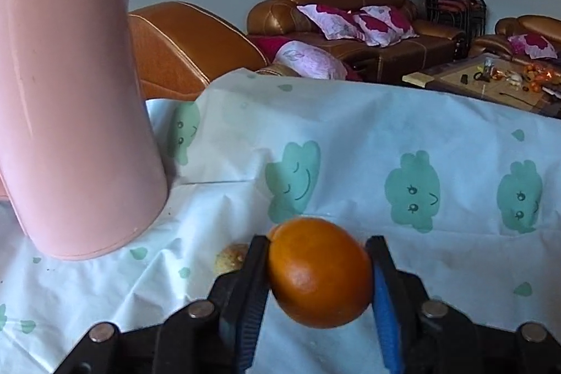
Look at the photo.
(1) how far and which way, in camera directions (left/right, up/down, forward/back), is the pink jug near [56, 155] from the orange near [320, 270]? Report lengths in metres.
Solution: Left: 0.163 metres / up: 0.035 metres / forward: 0.069 metres
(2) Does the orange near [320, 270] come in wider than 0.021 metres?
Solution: Yes
